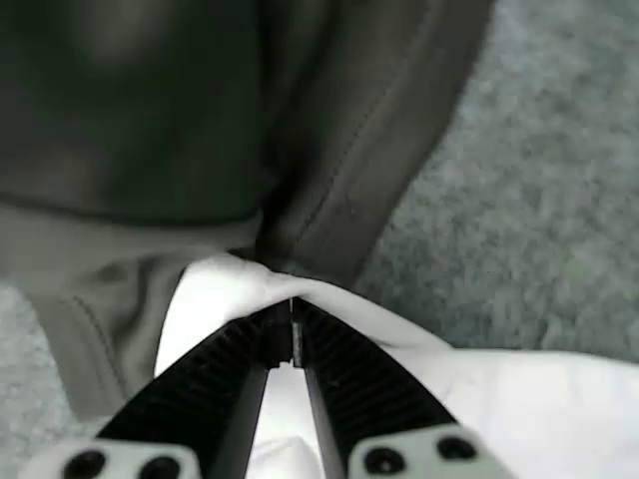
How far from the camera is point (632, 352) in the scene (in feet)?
0.47

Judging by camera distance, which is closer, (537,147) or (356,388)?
(356,388)

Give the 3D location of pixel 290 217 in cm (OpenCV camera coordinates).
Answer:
(-0.5, -0.5, 12.9)

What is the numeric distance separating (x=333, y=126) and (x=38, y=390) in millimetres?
121

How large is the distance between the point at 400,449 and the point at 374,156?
2.91 inches

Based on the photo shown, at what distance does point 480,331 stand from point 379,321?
31 mm

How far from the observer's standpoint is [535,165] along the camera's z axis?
124 mm

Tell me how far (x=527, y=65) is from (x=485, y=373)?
0.09 m

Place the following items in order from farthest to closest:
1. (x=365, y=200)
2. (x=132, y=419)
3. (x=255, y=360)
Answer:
(x=365, y=200) → (x=255, y=360) → (x=132, y=419)

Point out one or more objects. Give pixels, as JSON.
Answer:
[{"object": "green shirt", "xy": [201, 100]}]

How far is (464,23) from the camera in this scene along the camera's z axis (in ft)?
0.37

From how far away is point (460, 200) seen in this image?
12.6 cm

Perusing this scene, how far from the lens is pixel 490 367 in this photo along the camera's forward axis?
0.450 feet

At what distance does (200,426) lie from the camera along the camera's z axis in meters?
0.08

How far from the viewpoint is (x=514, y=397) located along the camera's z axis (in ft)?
0.45

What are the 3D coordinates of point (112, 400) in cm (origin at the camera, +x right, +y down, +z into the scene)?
(-6.2, 5.3, 14.5)

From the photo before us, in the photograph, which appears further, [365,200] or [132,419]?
[365,200]

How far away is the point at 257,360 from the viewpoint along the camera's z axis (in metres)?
0.11
